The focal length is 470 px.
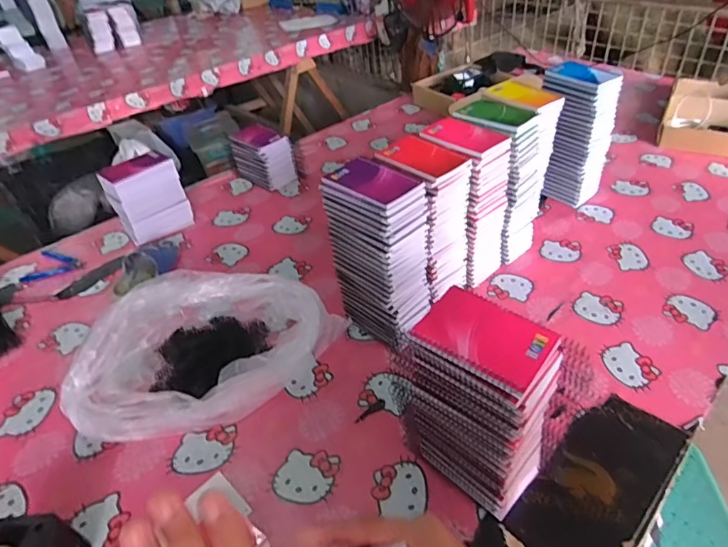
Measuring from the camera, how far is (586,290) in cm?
86.6

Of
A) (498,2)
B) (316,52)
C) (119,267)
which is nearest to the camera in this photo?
(119,267)

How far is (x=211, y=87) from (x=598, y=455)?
224.1cm

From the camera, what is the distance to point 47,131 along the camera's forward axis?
196.1 cm

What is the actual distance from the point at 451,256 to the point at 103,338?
1.900ft

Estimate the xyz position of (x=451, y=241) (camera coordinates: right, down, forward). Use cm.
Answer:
(15.2, -5.6, 79.8)

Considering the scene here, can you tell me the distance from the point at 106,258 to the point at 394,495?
0.863m

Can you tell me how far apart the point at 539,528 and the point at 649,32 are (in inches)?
74.96

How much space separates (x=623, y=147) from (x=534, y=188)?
544mm

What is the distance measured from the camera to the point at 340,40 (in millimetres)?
2665

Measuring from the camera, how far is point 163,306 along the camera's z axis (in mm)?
825

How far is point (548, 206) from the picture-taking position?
1.085m

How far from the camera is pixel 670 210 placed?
3.361 ft

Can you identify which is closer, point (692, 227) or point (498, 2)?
point (692, 227)

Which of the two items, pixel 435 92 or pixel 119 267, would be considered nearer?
pixel 119 267

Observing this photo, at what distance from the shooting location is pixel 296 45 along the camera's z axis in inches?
95.61

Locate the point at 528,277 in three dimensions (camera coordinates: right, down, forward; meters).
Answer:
(0.333, 0.006, 0.919)

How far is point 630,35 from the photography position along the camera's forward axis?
1.764 meters

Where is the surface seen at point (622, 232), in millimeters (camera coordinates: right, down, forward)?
(573, -92, 987)

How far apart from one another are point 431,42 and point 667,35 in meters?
1.118

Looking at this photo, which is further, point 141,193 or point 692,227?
point 141,193

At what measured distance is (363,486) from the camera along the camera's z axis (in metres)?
0.653

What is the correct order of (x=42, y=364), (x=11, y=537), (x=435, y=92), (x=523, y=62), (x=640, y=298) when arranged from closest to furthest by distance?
(x=11, y=537), (x=640, y=298), (x=42, y=364), (x=435, y=92), (x=523, y=62)
